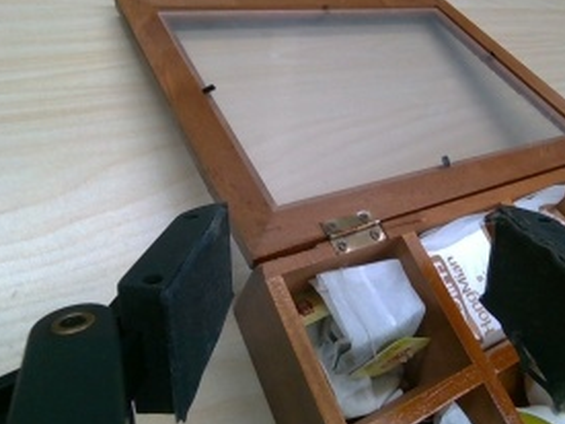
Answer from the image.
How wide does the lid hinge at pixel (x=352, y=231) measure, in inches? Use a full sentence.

The real-world width of the lid hinge at pixel (x=352, y=231) is close to 0.5in.

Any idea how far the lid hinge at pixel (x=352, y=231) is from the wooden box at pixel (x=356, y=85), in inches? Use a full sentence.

The actual distance between the lid hinge at pixel (x=352, y=231) and the wooden box at pixel (x=356, y=85) is close to 6.2in.

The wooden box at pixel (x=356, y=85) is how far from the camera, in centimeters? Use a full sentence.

The range from the camera to the wooden box at pixel (x=356, y=85) is 30.4cm.

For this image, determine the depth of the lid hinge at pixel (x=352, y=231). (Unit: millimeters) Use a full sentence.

The camera is separated from the lid hinge at pixel (x=352, y=231) by 178mm.

